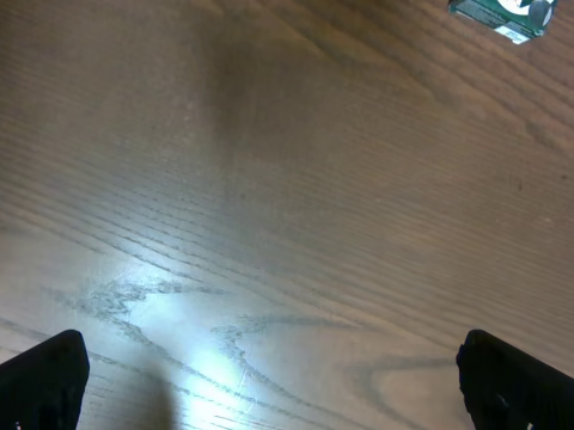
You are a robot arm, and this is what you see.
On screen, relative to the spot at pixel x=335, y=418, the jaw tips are higher.
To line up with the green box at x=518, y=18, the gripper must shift right.
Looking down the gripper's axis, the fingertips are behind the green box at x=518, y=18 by 22.0 centimetres.
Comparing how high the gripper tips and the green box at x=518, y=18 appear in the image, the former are lower.
